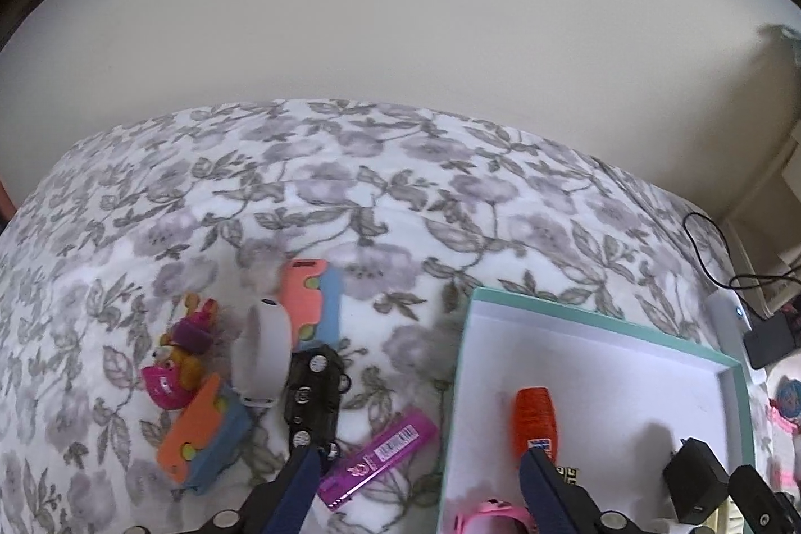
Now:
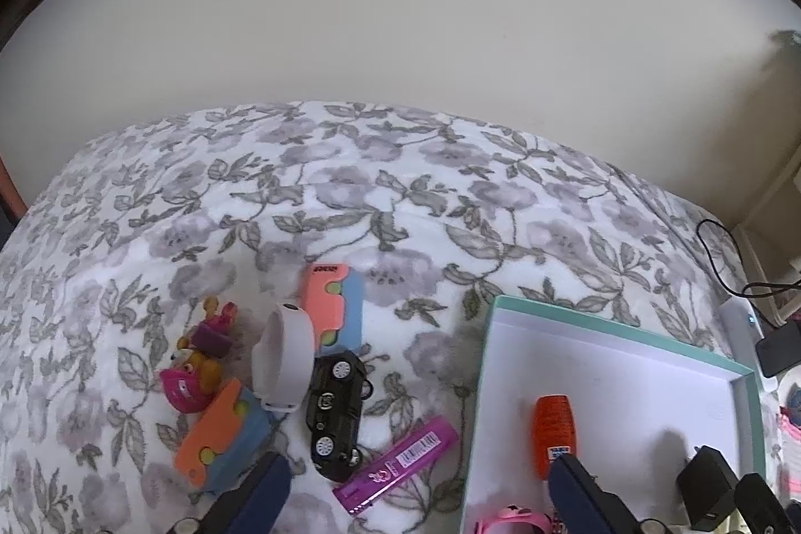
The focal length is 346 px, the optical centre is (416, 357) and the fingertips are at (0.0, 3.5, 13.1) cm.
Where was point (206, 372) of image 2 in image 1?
[187, 369]
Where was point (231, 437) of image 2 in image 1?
[212, 433]
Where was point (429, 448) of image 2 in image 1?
[407, 441]
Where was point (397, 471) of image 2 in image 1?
[375, 465]
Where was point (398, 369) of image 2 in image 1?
[376, 363]
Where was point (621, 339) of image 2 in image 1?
[604, 331]
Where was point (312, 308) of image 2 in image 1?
[291, 303]
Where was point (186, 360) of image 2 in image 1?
[167, 356]
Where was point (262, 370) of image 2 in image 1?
[242, 365]
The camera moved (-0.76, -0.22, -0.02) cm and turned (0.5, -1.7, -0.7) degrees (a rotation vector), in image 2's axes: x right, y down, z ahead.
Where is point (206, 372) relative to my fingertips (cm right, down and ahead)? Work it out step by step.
Match in image 1: (187, 369)
Lens distortion: too large to triangulate
Depth ≈ 18.4 cm
Right of the camera ≈ -12.9 cm
Down from the camera ≈ 0.9 cm
From the fingertips = (right, down, depth) - fingertips = (-12.9, 0.9, 18.4) - (0.0, 3.5, 13.1) = (-12.9, -2.6, 5.3) cm
Between the fingers? no
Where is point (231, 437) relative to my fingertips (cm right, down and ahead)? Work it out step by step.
Match in image 1: (212, 433)
Lens distortion: too large to triangulate
Depth ≈ 17.7 cm
Right of the camera ≈ -10.7 cm
Down from the camera ≈ 4.7 cm
From the fingertips = (right, down, depth) - fingertips = (-10.7, 4.7, 17.7) - (0.0, 3.5, 13.1) = (-10.7, 1.2, 4.6) cm
Between the fingers? no
